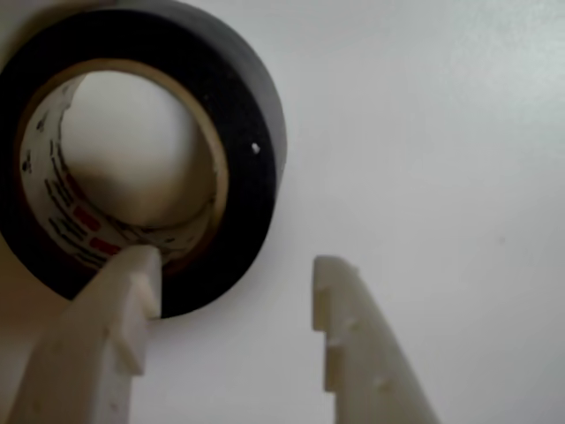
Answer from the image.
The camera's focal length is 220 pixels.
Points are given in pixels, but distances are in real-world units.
**Question:** Measure how far the spot at pixel (445, 242) and the spot at pixel (454, 293) are from each other.
**Answer:** roughly 3.5 cm

**Question:** Measure how far the spot at pixel (462, 231) and the spot at pixel (429, 296) are from each other.
**Answer:** roughly 4.3 cm

**Question:** Measure how far the spot at pixel (459, 267) and the spot at pixel (454, 282) are from each other.
**Answer:** roughly 1.0 cm

**Question:** Is the spot at pixel (451, 57) located more distant from the camera compared to the spot at pixel (454, 293)? Write 1 for yes and 0 for no.
**Answer:** 0

**Question:** distance from camera to the spot at pixel (462, 231)?
**Answer:** roughly 12.3 cm

**Question:** How far does the spot at pixel (445, 242) lie from the point of view of this shot?
**Answer:** roughly 12.5 cm

**Question:** Tell me the distance from the viewpoint to the spot at pixel (429, 296).
**Answer:** roughly 13.3 cm

